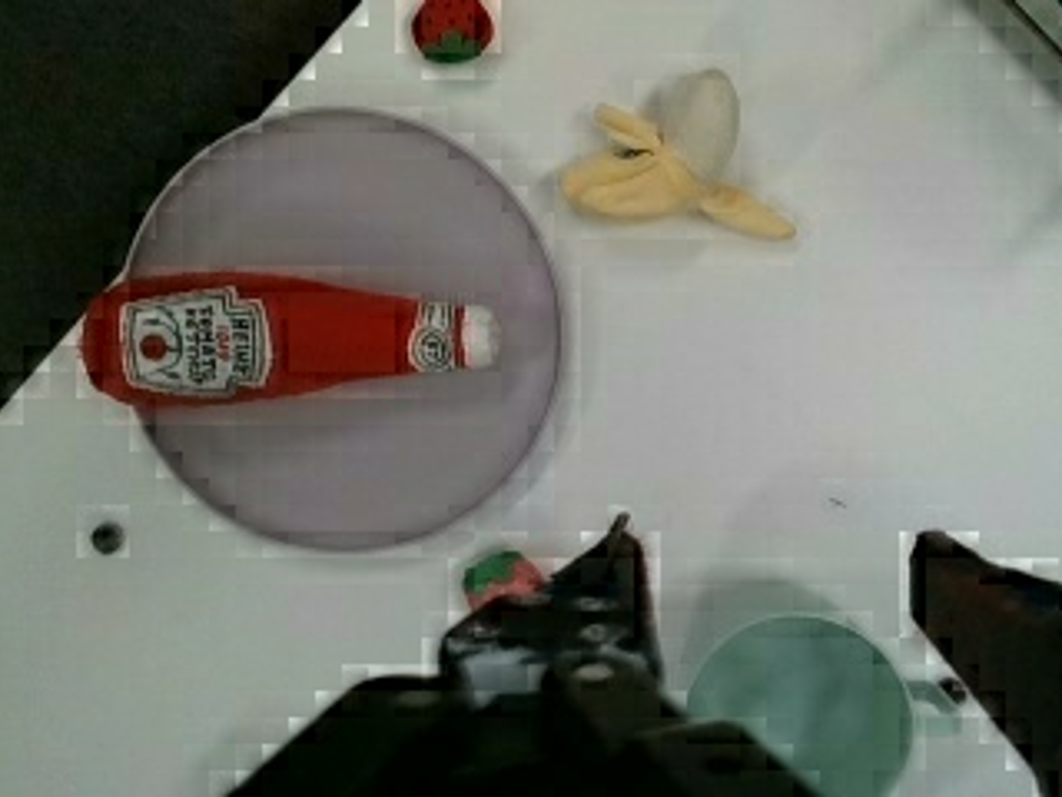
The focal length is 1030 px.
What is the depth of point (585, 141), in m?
0.603
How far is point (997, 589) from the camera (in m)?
0.149
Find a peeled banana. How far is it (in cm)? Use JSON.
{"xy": [678, 164], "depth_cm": 57.8}
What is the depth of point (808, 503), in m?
0.606
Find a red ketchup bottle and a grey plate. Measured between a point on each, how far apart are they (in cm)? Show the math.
Red ketchup bottle: pixel (263, 340), depth: about 52.7 cm
Grey plate: pixel (346, 463), depth: about 58.8 cm
Difference across the image: about 7.3 cm
Depth difference = 58.8 - 52.7 = 6.1 cm
Distance = sqrt(difference across the image^2 + depth difference^2) = sqrt(7.3^2 + 6.1^2) = 9.5 cm
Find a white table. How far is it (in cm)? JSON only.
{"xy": [891, 383], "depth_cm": 60.8}
